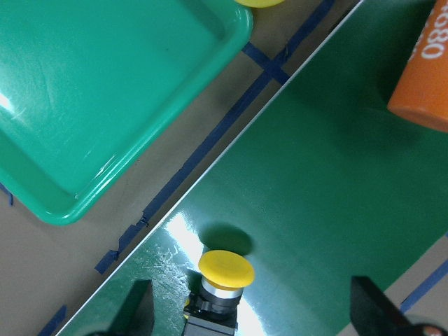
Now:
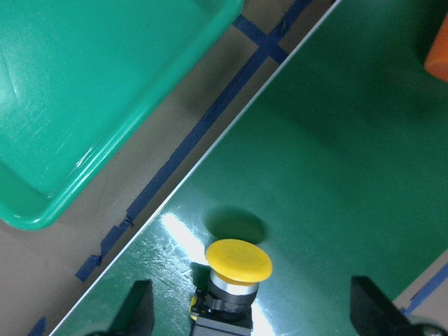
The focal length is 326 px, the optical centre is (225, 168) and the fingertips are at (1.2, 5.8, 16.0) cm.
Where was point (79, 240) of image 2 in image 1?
[100, 236]
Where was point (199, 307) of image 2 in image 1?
[191, 308]
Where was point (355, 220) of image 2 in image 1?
[330, 237]
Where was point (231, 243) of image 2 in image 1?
[220, 253]
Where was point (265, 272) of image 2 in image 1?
[247, 280]
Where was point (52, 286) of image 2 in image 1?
[74, 277]
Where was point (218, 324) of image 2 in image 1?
[206, 323]
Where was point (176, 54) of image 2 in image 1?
[192, 75]
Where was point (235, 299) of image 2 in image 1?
[221, 301]
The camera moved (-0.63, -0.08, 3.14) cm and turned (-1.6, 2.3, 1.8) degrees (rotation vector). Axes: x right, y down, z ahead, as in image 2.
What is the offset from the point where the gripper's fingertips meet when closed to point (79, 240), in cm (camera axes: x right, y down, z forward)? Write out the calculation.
Match in image 1: (100, 236)
Lens distortion: small
Corrected for the turn = (100, 236) rotated by (1.6, -2.3, -1.8) degrees = (88, 232)
Shift in x = 88 - 79 = 9 px, too small to triangulate
Depth ≈ 27.6 cm
Right of the camera = (x - centre x) × depth / focal length = (79 - 225) × 27.6 / 326 = -12.4 cm
Down from the camera = (y - centre y) × depth / focal length = (240 - 168) × 27.6 / 326 = 6.1 cm
Offset = (right, down, depth) - fingertips = (-12.4, 6.1, 27.6) - (1.2, 5.8, 16.0) = (-13.6, 0.3, 11.6) cm
If I closed now, would that point be between the fingertips? no
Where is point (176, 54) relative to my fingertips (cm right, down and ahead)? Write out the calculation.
Match in image 1: (192, 75)
Lens distortion: small
Corrected for the turn = (192, 75) rotated by (1.6, -2.3, -1.8) degrees = (175, 66)
Shift in y = 66 - 54 = 12 px
Pixels from centre = 66 - 168 = -102 px
Depth = (focal length × move down - pixels from centre × move ahead) / shift = (326 × (-0.08) - (-102) × 3.14) / 12 = (-26.08 - (-320.28)) / 12 = 294.2 / 12 = 24.5 cm
Right of the camera = (x - centre x) × depth / focal length = (176 - 225) × 24.5 / 326 = -3.7 cm
Down from the camera = (y - centre y) × depth / focal length = (54 - 168) × 24.5 / 326 = -8.6 cm
Offset = (right, down, depth) - fingertips = (-3.7, -8.6, 24.5) - (1.2, 5.8, 16.0) = (-4.9, -14.4, 8.5) cm
If I closed now, would that point be between the fingertips? no
